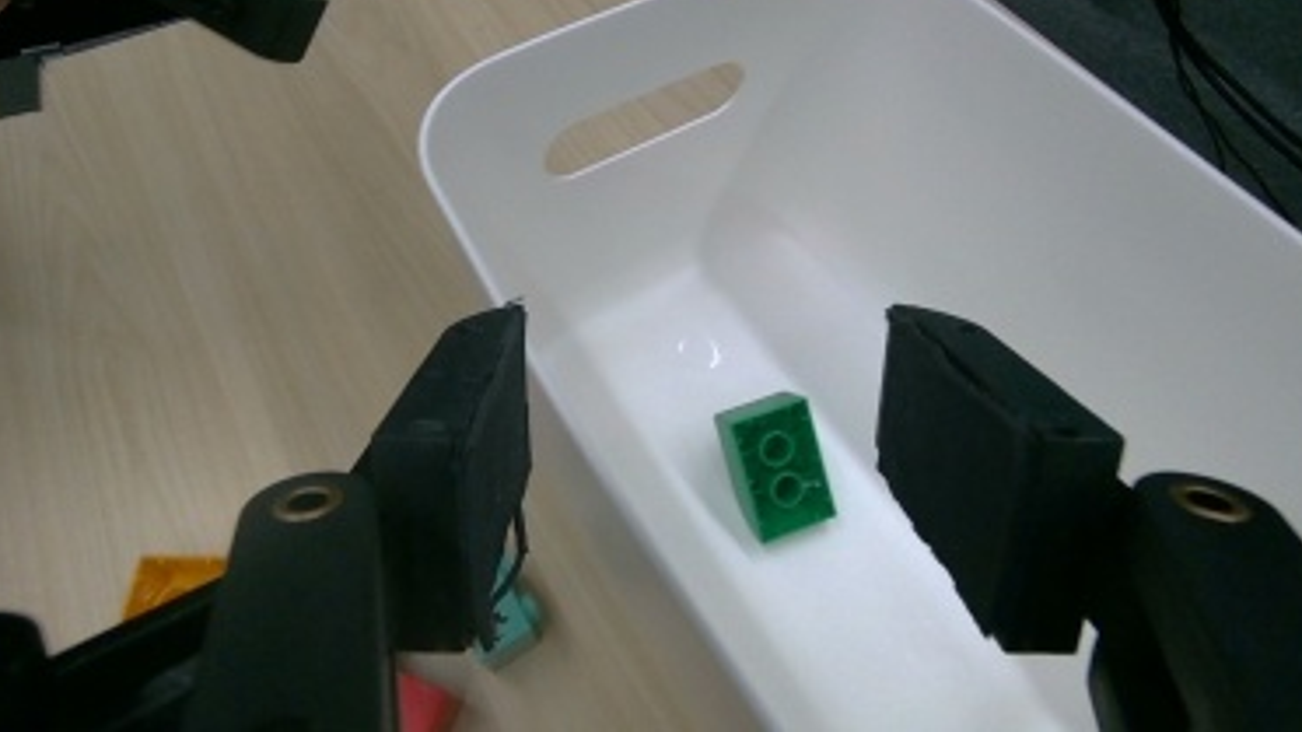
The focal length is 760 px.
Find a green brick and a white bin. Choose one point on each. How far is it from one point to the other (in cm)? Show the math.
Green brick: at (768, 432), depth: about 27.8 cm
White bin: at (922, 169), depth: about 28.5 cm
Offset in the image plane: about 11.4 cm
Depth offset = 28.5 - 27.8 = 0.7 cm
Total distance = sqrt(offset in the image plane^2 + depth offset^2) = sqrt(11.4^2 + 0.7^2) = 11.4 cm
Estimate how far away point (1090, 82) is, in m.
0.22
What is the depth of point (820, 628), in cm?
27.4
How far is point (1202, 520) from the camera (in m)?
0.06
